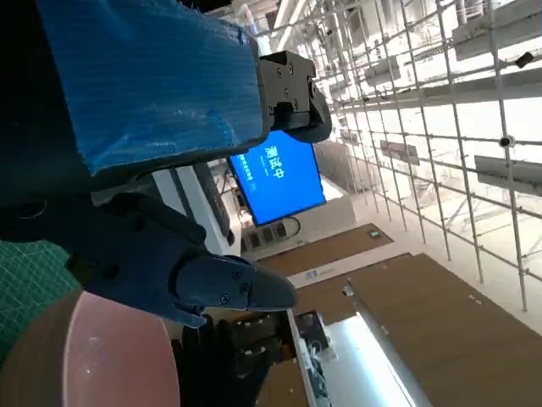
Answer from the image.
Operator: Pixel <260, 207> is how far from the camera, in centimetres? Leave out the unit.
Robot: 145
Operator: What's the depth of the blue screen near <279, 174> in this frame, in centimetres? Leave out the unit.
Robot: 141
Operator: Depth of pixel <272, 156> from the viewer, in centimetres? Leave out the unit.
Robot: 137
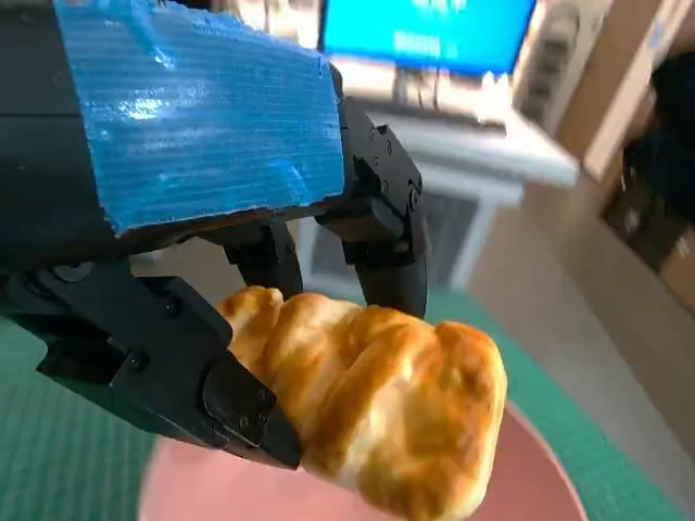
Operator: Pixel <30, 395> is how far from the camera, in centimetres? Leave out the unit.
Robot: 29
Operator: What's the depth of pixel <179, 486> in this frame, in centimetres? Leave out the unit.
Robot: 18
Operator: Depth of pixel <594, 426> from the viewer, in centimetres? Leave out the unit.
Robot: 37
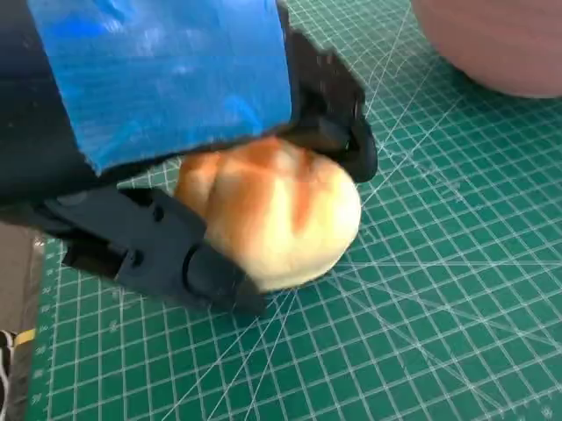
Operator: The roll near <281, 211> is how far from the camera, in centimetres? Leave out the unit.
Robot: 11
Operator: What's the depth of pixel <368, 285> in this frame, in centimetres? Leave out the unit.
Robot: 15
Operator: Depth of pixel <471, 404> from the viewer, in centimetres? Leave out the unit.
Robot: 12
